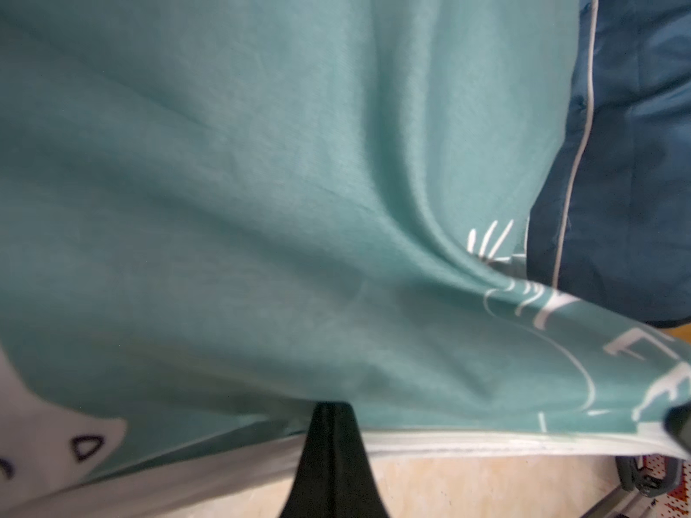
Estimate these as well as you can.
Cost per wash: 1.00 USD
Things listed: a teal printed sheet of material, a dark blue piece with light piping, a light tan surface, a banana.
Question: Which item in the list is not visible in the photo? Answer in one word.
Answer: Banana

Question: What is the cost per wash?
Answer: 1.00 USD

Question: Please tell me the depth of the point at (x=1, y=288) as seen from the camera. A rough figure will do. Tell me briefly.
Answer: Depth: 66 mm.

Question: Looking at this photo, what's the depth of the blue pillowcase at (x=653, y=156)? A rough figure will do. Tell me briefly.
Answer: Depth: 228 mm.

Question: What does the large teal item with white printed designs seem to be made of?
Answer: Woven fabric

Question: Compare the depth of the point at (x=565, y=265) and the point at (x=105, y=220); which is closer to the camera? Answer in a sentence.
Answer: Pretty sure it's the point at (x=105, y=220).

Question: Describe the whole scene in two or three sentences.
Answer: A large teal cloth with white printed designs and a pale edge fills most of the view, held up or draped over a light tan surface. A darker blue item with thin light piping lies at the upper right. Dark gripper parts show at the bottom and right edges.

